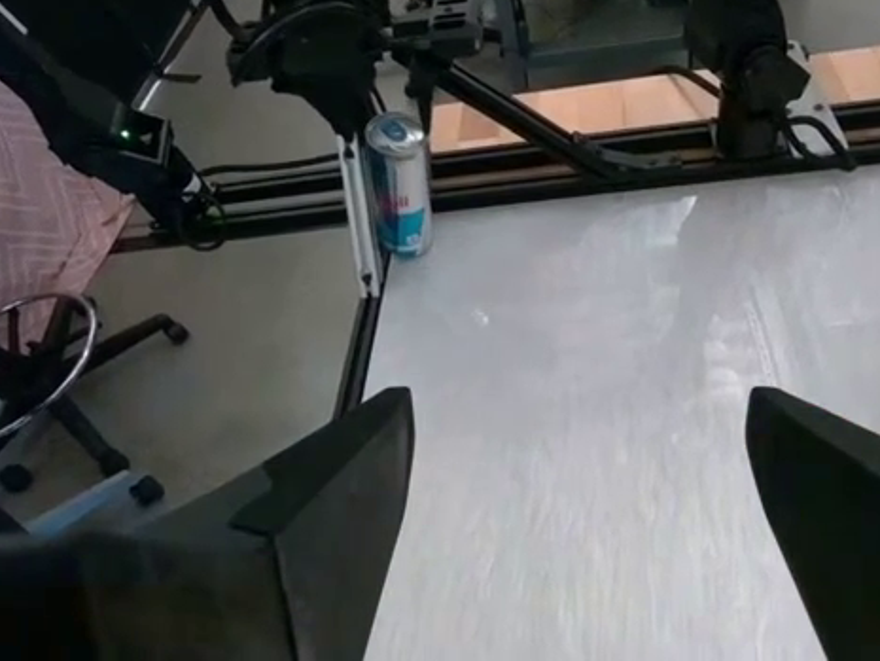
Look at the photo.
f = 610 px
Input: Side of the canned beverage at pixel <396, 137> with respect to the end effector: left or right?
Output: left
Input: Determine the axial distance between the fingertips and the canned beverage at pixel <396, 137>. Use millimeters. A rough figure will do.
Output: 428 mm
